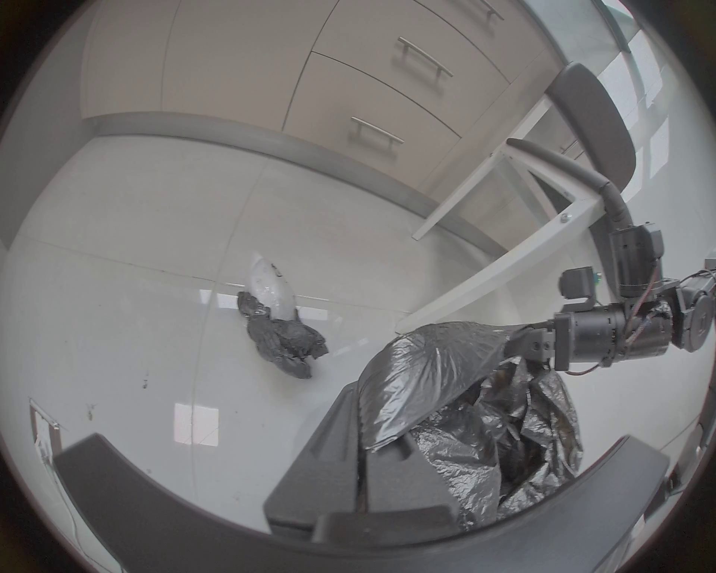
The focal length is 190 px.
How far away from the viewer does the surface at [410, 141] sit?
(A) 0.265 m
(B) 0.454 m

B

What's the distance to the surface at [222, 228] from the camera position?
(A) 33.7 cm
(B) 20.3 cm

A

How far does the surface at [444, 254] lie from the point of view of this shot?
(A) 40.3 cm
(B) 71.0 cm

B

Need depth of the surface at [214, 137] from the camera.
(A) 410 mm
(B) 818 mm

A

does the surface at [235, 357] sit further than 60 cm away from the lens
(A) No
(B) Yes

A

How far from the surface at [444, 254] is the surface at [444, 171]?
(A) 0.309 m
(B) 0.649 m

A

